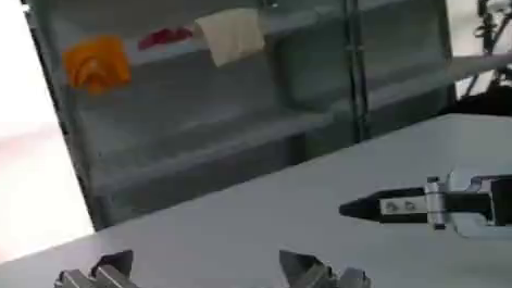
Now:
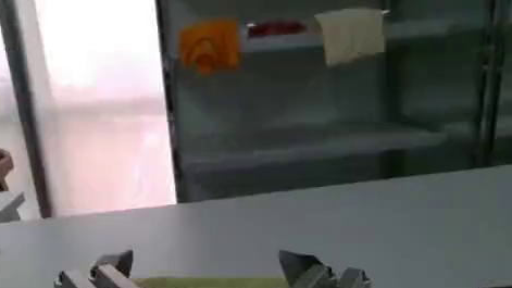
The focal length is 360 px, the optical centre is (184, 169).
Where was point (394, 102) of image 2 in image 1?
[286, 90]
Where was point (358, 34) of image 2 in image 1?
[238, 33]
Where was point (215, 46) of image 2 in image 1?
[102, 63]
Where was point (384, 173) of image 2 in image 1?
[291, 157]
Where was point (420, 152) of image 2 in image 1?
[316, 133]
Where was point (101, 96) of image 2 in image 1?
out of view
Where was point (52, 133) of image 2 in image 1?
out of view
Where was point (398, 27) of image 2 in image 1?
[273, 22]
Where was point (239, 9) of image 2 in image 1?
[125, 21]
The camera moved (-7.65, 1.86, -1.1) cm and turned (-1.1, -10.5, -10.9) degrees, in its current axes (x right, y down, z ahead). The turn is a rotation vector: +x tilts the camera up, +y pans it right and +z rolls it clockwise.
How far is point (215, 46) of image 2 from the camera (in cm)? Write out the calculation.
Match in image 1: (102, 63)
Lens distortion: small
Without the rotation = (102, 63) rotated by (1.1, 10.5, 10.9) degrees = (190, 50)
Parallax in x = 190 - 215 = -25 px
Pixels from centre = 190 - 184 = 6 px
Depth = (focal length * move right - pixels from centre * move ahead) / parallax = (360 * (-7.65) - 6 * (-1.1)) / (-25) = (-2754 - (-6.6)) / (-25) = -2747.4 / (-25) = 109.9 cm
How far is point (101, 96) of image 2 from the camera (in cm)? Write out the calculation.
Match in image 1: out of view, so can't triangulate
Estimated depth: about 169.3 cm
